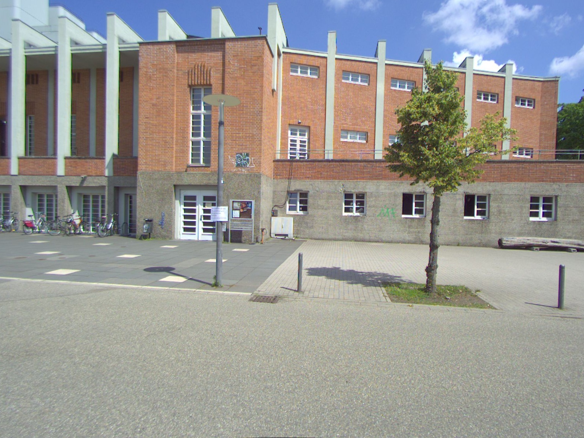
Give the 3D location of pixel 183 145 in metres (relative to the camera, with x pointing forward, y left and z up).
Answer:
(16.83, 5.14, 3.31)

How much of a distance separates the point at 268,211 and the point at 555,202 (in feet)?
45.6

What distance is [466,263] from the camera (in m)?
11.5

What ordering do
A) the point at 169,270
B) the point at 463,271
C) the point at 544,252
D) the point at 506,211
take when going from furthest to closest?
the point at 506,211
the point at 544,252
the point at 463,271
the point at 169,270

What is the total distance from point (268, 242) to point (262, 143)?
180 inches

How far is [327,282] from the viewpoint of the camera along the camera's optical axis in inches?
322

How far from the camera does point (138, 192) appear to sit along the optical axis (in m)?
17.0

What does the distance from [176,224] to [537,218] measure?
1737 cm

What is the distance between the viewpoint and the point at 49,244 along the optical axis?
1351 cm

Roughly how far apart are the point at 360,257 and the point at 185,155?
9.73 metres

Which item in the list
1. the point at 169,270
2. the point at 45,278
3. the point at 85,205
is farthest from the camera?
the point at 85,205

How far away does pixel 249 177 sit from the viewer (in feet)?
53.4

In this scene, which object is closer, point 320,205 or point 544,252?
point 544,252

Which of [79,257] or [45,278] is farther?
[79,257]

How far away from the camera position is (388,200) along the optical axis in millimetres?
18406

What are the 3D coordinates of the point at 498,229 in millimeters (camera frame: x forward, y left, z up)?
(17795, -10085, -503)

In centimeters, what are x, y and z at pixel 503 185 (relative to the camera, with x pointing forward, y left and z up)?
(1769, -1027, 154)

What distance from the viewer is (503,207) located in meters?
17.8

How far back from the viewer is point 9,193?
69.6 ft

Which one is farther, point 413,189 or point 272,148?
point 272,148

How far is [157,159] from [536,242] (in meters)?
18.1

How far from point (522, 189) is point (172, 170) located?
1674 cm

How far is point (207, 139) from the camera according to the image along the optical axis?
55.4 ft
